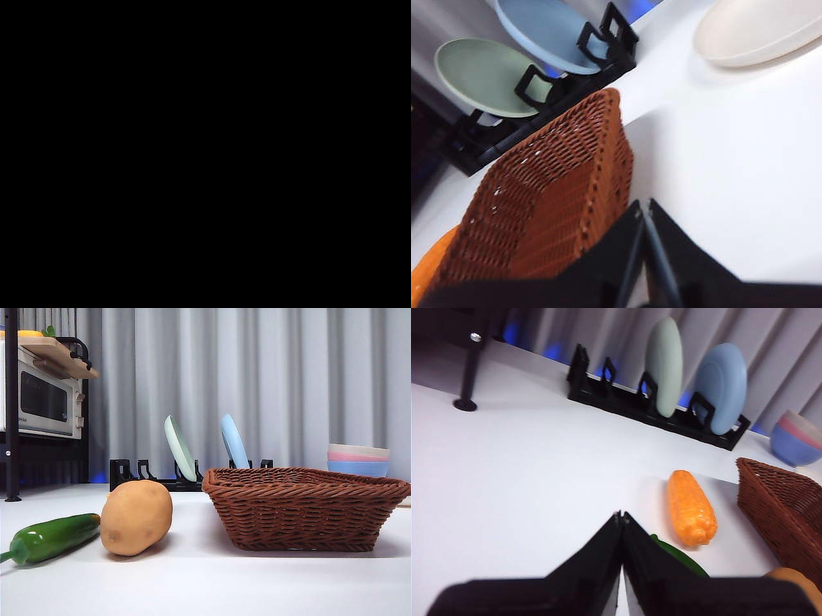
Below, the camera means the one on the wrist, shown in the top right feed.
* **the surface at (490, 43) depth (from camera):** 68.9 centimeters
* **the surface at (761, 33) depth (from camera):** 37.2 centimeters
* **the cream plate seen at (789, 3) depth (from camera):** 37.5 centimeters
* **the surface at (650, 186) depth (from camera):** 32.9 centimeters
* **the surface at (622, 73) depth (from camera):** 56.8 centimeters
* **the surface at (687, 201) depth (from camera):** 28.3 centimeters
